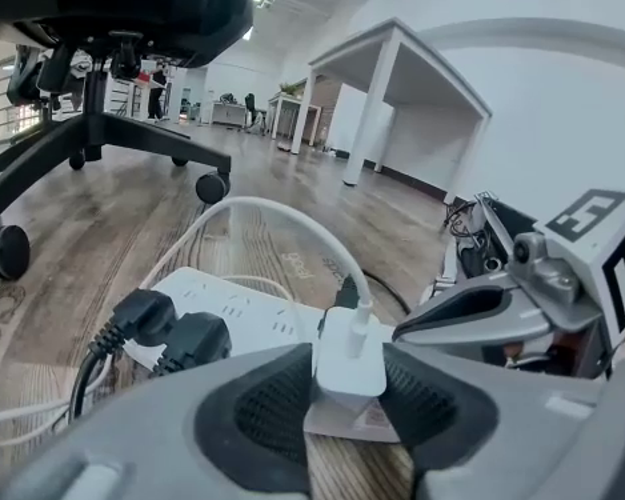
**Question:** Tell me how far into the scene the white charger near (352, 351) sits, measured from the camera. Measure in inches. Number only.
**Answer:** 3.4

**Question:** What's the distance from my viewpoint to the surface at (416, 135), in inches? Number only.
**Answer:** 57.3

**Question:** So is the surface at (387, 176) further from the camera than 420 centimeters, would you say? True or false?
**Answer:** false

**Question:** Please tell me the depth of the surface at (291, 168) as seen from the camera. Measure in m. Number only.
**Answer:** 0.901

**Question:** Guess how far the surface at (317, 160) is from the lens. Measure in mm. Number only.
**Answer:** 1428

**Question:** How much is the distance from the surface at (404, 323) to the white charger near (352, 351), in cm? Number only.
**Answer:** 7.1

